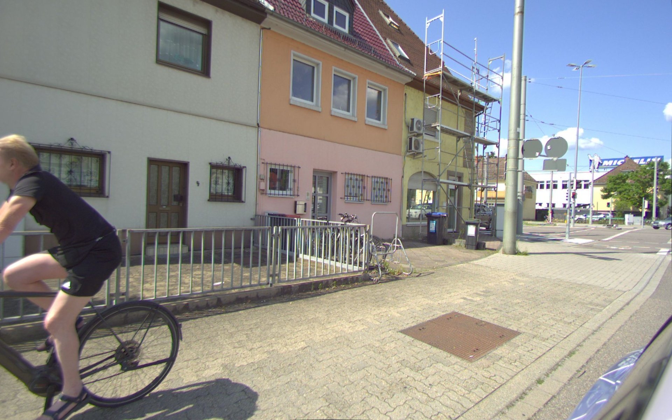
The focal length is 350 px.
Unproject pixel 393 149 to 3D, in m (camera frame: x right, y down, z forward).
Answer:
(2.38, -2.08, 13.40)

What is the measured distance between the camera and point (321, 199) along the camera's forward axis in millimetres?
12001

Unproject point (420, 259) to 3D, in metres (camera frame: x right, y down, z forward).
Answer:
(2.16, 1.25, 8.40)

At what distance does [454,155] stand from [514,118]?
596 centimetres

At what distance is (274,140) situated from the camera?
32.5 feet

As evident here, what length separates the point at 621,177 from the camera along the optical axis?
165ft

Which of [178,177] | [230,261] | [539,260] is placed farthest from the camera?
[539,260]

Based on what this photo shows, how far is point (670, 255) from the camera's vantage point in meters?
11.3

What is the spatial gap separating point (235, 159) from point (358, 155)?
15.1ft

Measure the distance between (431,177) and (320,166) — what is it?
4.62 m

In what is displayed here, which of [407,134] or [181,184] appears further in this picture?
[407,134]

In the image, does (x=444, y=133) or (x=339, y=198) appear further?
(x=444, y=133)

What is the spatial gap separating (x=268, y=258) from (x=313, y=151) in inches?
164

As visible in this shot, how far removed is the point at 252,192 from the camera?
9460 millimetres

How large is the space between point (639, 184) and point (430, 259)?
5642 centimetres

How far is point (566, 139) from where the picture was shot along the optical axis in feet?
31.0

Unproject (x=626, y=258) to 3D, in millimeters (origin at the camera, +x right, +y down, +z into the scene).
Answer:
(8546, 1474, 10060)

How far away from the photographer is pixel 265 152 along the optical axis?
9737mm

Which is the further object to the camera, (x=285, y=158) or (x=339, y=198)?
(x=339, y=198)

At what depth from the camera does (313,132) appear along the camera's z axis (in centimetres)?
1085

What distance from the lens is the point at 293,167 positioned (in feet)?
34.3

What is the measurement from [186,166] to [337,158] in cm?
486

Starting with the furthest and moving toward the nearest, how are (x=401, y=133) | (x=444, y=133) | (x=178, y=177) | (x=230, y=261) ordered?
(x=444, y=133)
(x=401, y=133)
(x=178, y=177)
(x=230, y=261)
